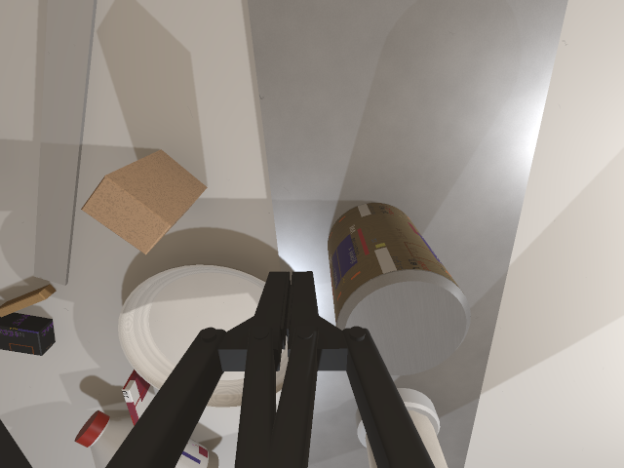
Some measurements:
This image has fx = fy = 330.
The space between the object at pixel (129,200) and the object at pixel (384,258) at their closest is 104 mm.
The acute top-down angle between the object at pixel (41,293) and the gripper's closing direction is 21 degrees.
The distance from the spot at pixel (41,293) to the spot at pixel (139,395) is 132 mm.
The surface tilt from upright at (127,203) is 90 degrees.
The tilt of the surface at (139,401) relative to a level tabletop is 90 degrees.
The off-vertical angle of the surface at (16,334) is 89 degrees.
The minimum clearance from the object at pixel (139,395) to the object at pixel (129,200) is 180 mm.
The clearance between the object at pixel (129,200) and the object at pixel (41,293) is 144 mm.
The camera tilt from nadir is 25 degrees.
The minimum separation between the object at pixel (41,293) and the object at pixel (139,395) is 104 mm.
